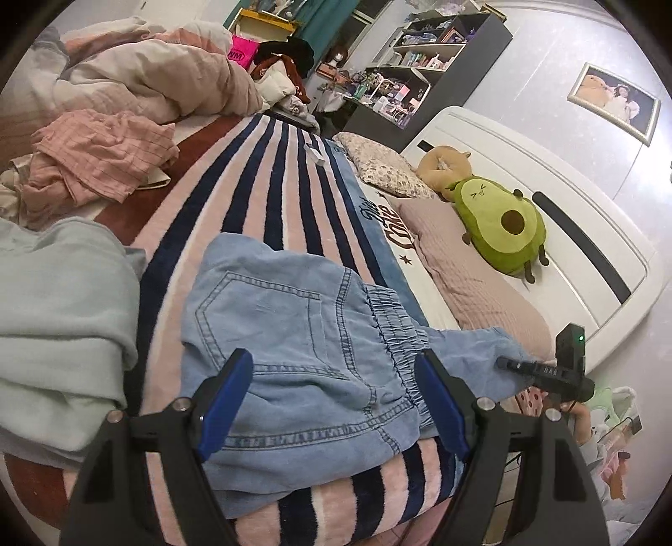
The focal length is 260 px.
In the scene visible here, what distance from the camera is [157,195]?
307 millimetres

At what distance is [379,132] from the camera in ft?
4.452

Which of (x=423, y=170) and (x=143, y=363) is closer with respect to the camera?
(x=143, y=363)

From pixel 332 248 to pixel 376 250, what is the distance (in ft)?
0.422

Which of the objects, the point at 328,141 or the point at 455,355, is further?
the point at 328,141

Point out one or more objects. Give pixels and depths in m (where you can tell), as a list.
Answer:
- mint cloth (55, 303)
- striped blanket (269, 177): 0.556 m

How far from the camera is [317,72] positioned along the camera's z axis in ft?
7.016

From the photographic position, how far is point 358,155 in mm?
1029

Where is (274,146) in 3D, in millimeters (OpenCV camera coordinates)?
(-192, -445, 746)

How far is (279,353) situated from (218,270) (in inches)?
3.74

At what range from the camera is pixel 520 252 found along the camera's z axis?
63.8cm

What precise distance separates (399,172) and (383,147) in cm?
46.9

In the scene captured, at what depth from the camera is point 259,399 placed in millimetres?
153

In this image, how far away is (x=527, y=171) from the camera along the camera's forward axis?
752 millimetres

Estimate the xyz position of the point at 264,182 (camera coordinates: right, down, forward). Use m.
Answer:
(-0.151, -0.219, 0.522)

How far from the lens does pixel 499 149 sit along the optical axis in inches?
34.48

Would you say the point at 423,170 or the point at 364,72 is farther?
the point at 364,72

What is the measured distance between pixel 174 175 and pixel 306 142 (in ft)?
2.389
